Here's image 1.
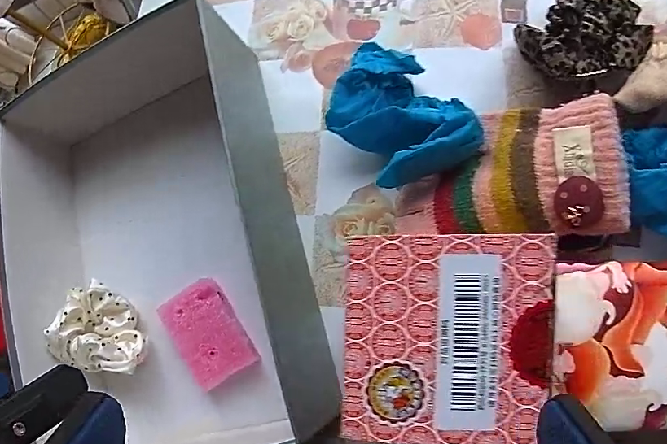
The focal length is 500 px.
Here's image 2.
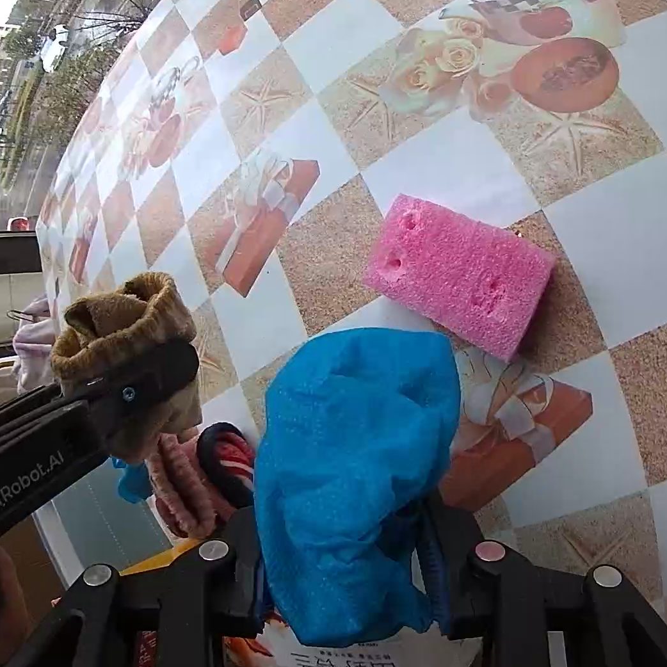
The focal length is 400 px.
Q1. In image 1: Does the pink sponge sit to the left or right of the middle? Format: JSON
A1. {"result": "left"}

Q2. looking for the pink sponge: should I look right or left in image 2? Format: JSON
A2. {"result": "right"}

